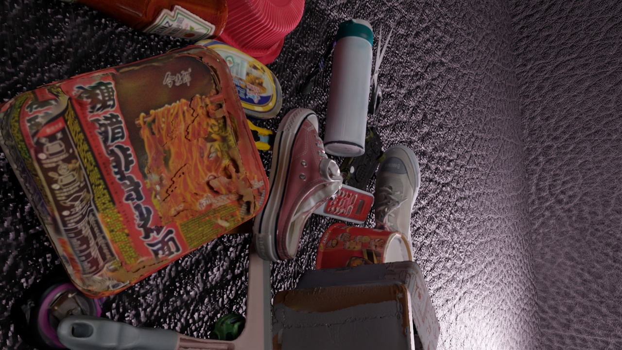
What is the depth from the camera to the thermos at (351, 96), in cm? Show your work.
Opposite edges: (355, 19), (343, 156)
True size across the view ≈ 22.4 cm
Apparent size = sqrt((355 - 343)^2 + (156 - 19)^2) = 138 px
Focal length ≈ 450 px
Depth = focal length * true size / apparent size = 450 * 22.4 / 138 = 73.0 cm
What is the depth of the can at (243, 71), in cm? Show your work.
Opposite edges: (211, 39), (269, 119)
True size across the view ≈ 11.2 cm
Apparent size = sqrt((269 - 211)^2 + (119 - 39)^2) = 99 px
Depth = focal length * true size / apparent size = 450 * 11.2 / 99 = 50.9 cm
